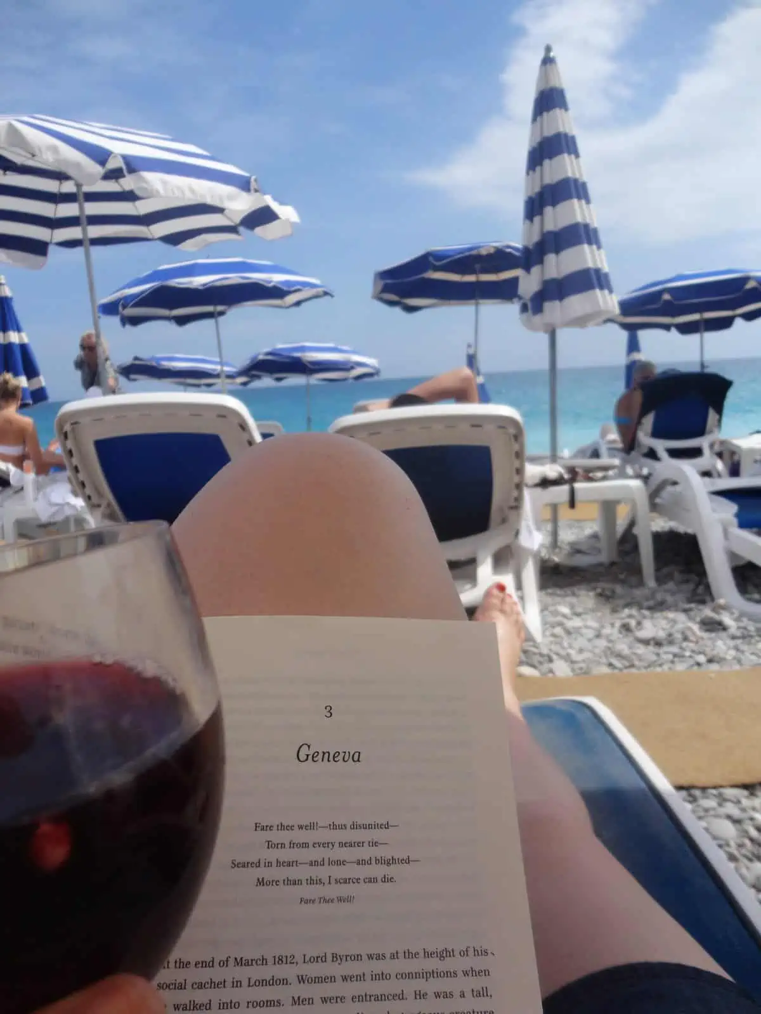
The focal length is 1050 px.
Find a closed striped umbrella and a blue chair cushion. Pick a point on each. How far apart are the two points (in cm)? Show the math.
Closed striped umbrella: pixel (559, 236), depth ≈ 466.0 cm
Blue chair cushion: pixel (158, 471), depth ≈ 348.3 cm
Offset in the image plane ≈ 187.7 cm
Depth offset = 466.0 - 348.3 = 117.7 cm
Distance = √(offset in the image plane² + depth offset²) = √(187.7² + 117.7²) = 221.6 cm
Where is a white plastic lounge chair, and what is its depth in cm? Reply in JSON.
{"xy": [466, 490], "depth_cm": 329.3}
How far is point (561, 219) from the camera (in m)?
4.657
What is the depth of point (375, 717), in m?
1.372
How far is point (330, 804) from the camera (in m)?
1.342
